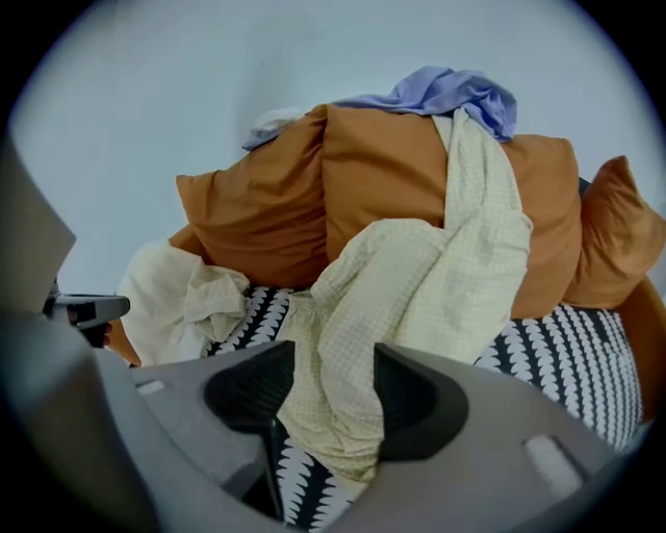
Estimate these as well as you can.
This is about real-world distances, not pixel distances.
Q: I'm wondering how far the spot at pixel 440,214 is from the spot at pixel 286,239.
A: 25 cm
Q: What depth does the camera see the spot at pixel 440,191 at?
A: 13 cm
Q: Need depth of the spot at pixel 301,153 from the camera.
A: 20 cm
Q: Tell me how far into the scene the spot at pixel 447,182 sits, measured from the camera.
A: 13 cm
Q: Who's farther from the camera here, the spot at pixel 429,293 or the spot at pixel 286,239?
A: the spot at pixel 286,239
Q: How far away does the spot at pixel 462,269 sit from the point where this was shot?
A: 12 cm
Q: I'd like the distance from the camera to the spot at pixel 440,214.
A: 14 cm
